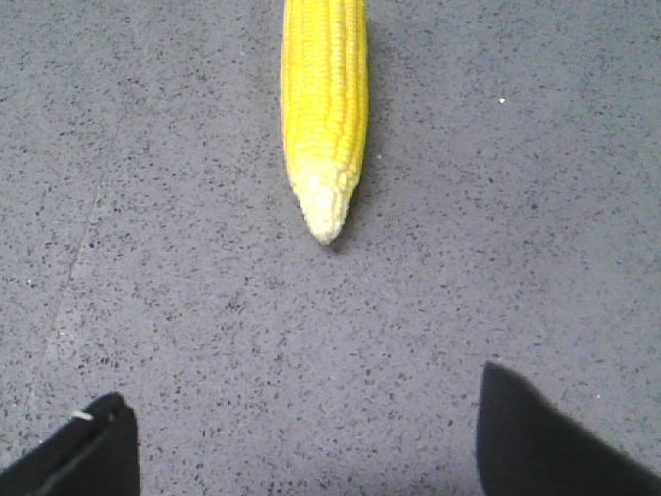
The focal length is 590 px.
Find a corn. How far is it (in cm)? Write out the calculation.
Location: (323, 73)
Edge pixels: (282, 119), (367, 119)
Span in the image = 367 - 282 = 85 px
Physical span ≈ 4.4 cm
Depth = focal length · physical span / span in the image = 590 · 4.4 / 85 = 30.5 cm
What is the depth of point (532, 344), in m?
0.279
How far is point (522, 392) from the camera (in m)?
0.107
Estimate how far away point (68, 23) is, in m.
0.402
